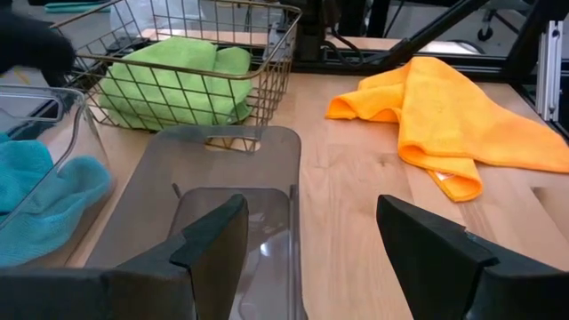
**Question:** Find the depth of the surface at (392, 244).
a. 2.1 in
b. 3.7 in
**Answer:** b. 3.7 in

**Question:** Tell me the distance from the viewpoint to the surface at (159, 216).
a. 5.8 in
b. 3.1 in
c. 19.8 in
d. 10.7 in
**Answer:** d. 10.7 in

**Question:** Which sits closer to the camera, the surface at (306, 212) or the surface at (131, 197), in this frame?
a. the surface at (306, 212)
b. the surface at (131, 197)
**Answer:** b. the surface at (131, 197)

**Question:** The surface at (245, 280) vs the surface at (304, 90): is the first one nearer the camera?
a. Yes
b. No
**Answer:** a. Yes

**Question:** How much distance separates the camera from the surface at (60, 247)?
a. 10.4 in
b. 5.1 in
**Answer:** a. 10.4 in

